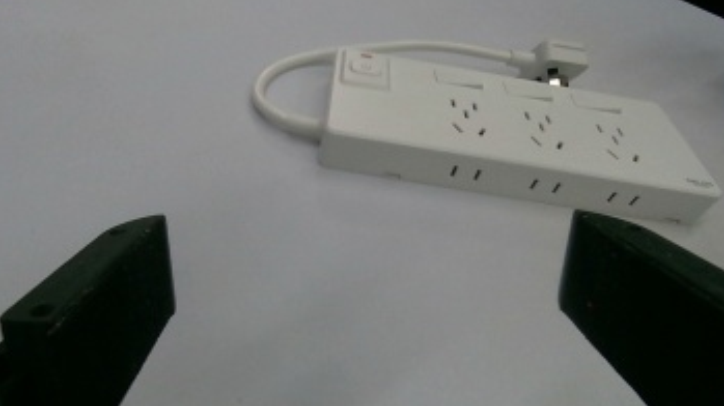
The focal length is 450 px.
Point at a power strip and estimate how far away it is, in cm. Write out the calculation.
Location: (449, 127)
Edge pixels: (330, 105), (707, 174)
Size in the image = sqrt((707 - 330)^2 + (174 - 105)^2) = 383 px
Actual size: about 21.0 cm
Distance from the camera = focal length * actual size / size in the image = 450 * 21.0 / 383 = 24.7 cm
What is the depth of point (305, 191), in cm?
22.8
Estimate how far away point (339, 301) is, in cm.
18.7
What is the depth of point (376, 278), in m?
0.198
